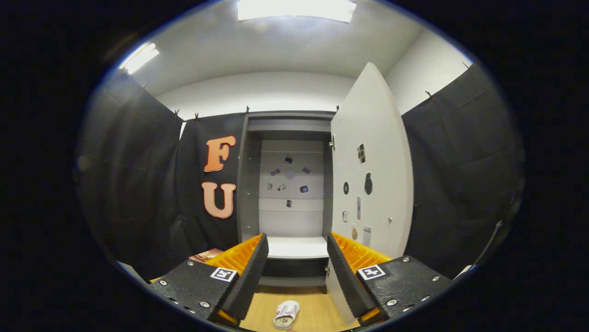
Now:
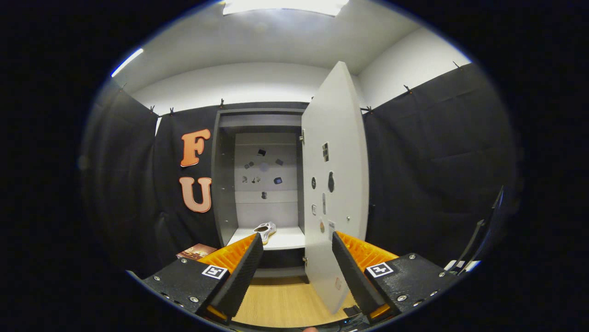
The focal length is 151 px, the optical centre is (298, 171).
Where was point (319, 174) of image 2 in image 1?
[353, 178]
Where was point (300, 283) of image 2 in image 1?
[317, 293]
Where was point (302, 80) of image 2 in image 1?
[325, 89]
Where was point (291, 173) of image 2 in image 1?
[318, 182]
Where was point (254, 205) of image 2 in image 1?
[278, 213]
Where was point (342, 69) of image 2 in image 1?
[372, 69]
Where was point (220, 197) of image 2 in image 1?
[244, 203]
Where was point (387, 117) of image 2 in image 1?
[411, 126]
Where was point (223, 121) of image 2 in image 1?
[251, 125]
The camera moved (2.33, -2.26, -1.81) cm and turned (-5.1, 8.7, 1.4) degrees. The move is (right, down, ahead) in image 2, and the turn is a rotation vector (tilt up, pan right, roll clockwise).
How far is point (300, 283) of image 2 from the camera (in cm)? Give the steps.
Same point in image 1: (317, 293)
Lens distortion: too large to triangulate
Estimated depth: about 57.3 cm
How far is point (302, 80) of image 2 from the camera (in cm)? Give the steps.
Same point in image 1: (325, 89)
Lens distortion: too large to triangulate
Estimated depth: about 158.6 cm
